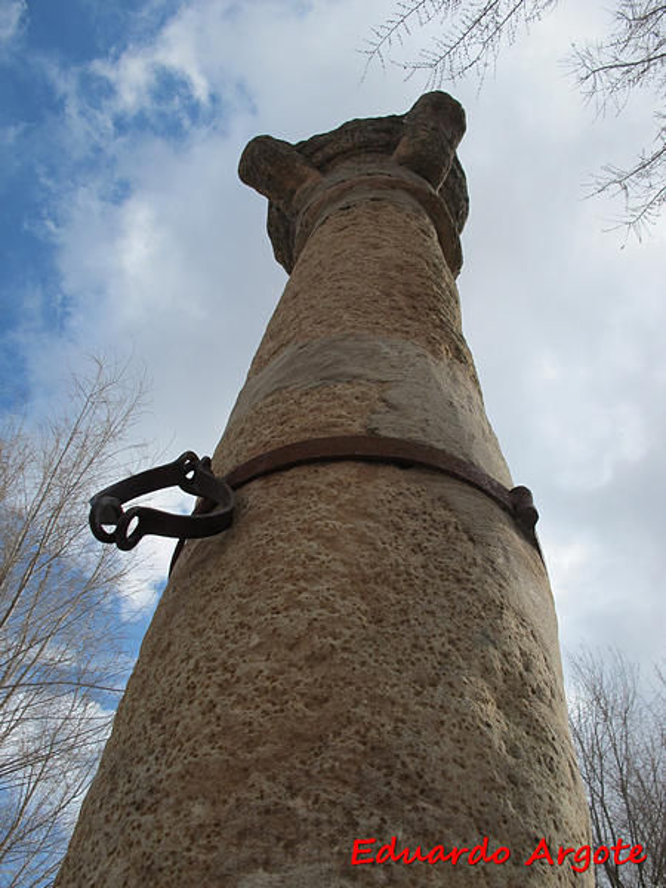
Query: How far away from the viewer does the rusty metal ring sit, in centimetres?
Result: 82.0 cm
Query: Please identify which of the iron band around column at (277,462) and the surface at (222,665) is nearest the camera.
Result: The surface at (222,665)
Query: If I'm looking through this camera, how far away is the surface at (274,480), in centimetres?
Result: 89.1 cm
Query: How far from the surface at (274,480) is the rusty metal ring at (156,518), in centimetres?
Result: 14.0 cm
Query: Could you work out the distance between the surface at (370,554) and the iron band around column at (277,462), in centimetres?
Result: 17.1 cm
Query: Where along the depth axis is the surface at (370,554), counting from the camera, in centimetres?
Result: 78.4 cm
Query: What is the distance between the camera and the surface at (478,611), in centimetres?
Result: 77.4 cm
